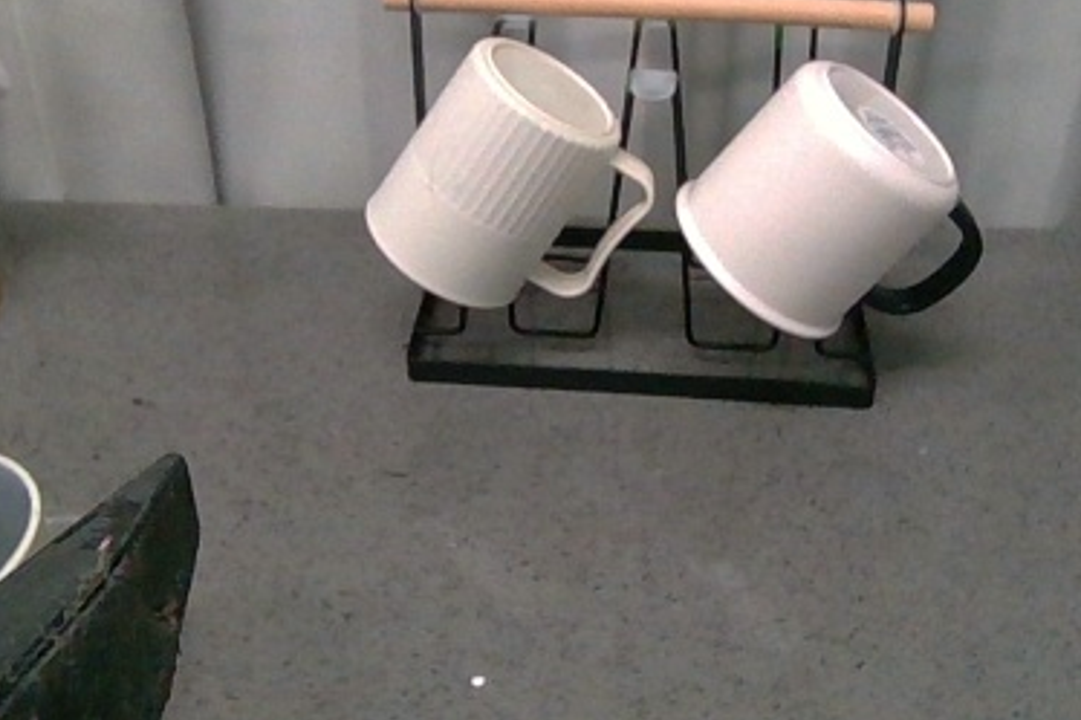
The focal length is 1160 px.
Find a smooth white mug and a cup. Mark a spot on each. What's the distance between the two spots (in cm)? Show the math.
Smooth white mug: at (833, 177), depth ≈ 45.5 cm
Cup: at (501, 163), depth ≈ 47.6 cm
Offset in the image plane ≈ 13.2 cm
Depth offset = 47.6 - 45.5 = 2.1 cm
Straight-line distance = √(offset in the image plane² + depth offset²) = √(13.2² + 2.1²) = 13.4 cm
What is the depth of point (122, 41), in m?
0.645
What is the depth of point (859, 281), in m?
0.482
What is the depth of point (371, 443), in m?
0.520
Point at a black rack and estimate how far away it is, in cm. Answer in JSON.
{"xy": [654, 331], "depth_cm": 59.0}
